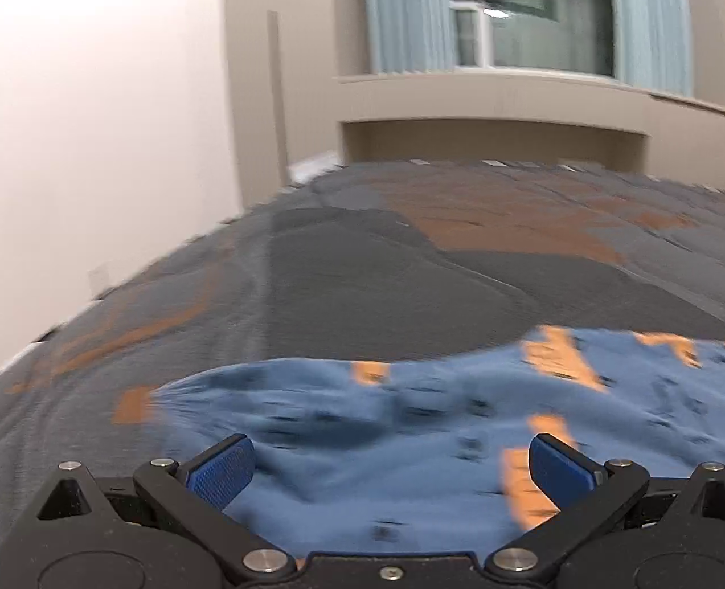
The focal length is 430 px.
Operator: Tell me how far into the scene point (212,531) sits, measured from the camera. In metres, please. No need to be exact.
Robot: 0.07
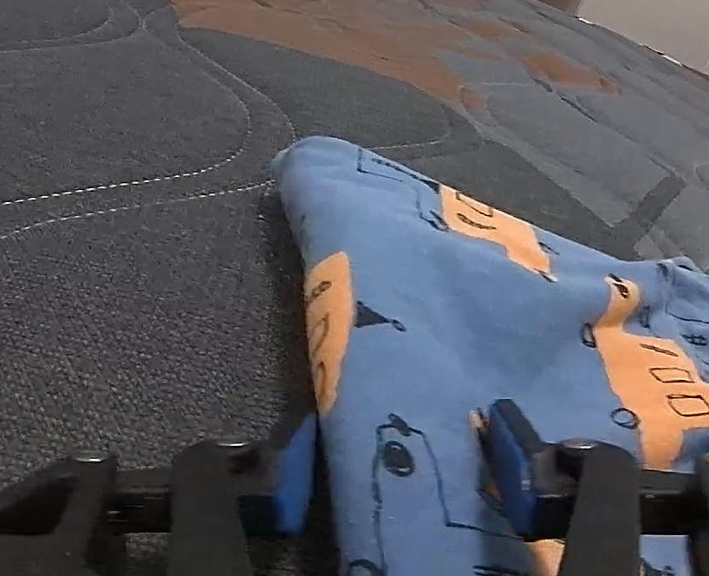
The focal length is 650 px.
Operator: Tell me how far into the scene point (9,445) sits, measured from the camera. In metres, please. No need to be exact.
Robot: 0.15
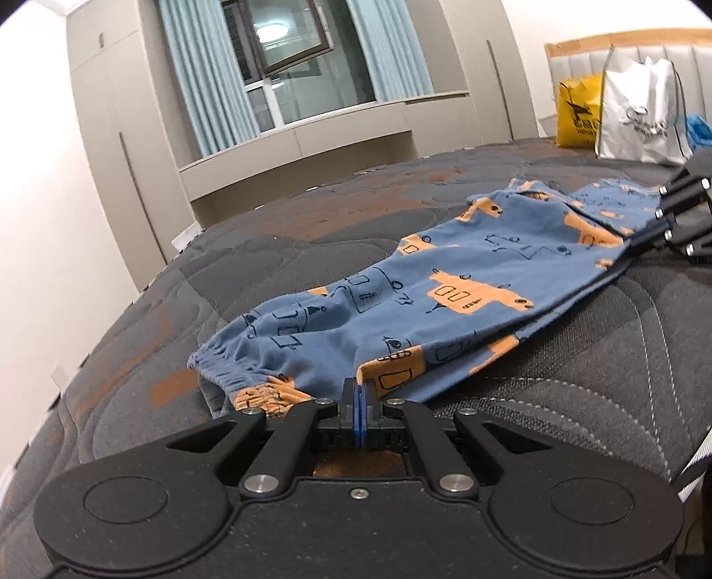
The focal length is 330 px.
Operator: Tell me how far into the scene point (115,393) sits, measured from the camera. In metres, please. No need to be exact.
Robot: 0.27
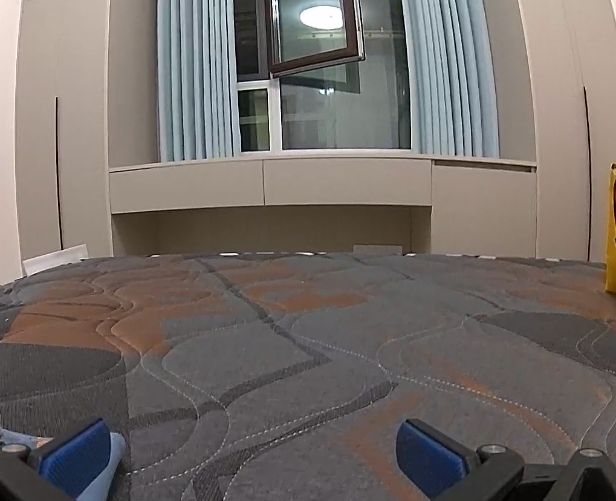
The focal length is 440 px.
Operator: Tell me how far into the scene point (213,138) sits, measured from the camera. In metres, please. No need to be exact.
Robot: 2.32
